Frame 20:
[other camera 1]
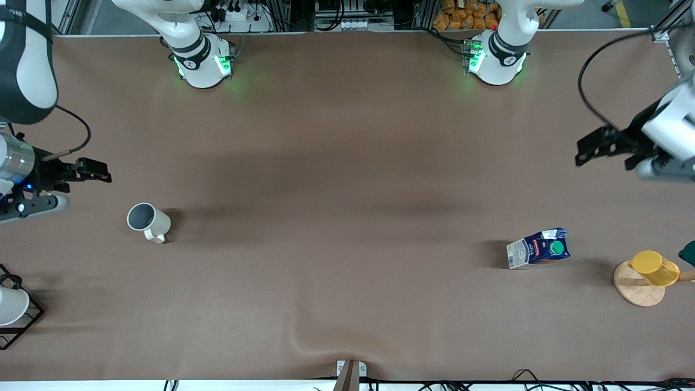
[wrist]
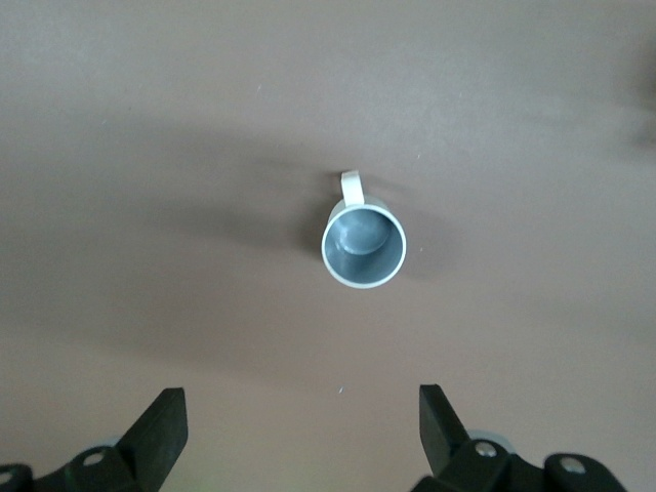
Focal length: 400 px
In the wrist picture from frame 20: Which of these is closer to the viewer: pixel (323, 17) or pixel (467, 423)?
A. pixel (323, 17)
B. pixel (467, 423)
A

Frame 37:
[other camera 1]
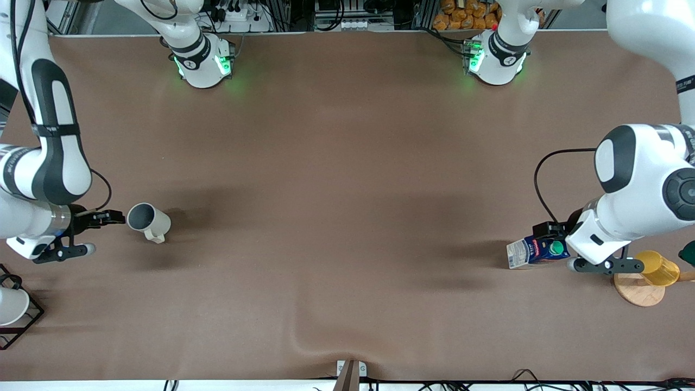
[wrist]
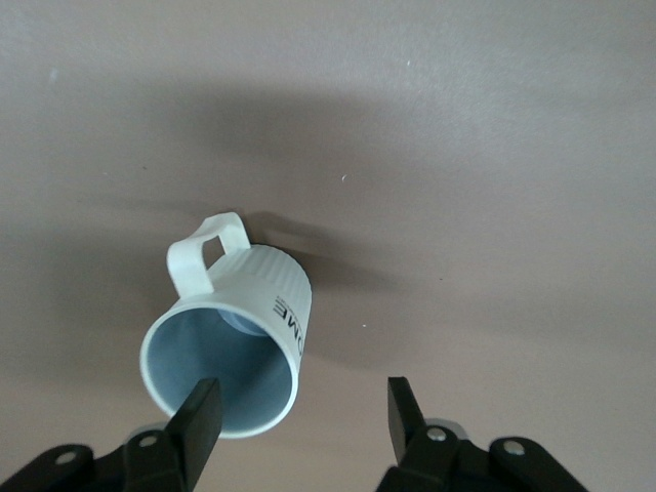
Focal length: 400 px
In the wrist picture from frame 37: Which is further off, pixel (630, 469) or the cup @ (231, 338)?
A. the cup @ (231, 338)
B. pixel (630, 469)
B

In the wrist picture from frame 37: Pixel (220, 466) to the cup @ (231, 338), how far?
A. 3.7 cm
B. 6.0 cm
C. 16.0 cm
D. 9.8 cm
C

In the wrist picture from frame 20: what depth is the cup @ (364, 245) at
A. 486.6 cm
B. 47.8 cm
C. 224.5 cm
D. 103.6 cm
B

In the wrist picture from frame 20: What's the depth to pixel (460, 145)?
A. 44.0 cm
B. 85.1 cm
A

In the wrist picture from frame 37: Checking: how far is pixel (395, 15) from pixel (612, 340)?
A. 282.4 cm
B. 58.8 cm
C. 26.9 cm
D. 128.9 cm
C

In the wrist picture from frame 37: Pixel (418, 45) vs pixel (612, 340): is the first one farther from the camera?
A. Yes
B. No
B

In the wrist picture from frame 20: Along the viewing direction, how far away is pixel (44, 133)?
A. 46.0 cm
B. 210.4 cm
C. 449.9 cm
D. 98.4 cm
A

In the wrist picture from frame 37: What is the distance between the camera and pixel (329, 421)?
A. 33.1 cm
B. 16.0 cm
A

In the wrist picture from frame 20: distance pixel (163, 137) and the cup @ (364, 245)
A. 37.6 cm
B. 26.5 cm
B

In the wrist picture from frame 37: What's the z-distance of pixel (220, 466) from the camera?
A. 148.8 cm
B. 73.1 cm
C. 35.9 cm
C

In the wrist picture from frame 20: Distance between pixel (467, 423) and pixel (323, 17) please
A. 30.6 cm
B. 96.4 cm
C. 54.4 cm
C

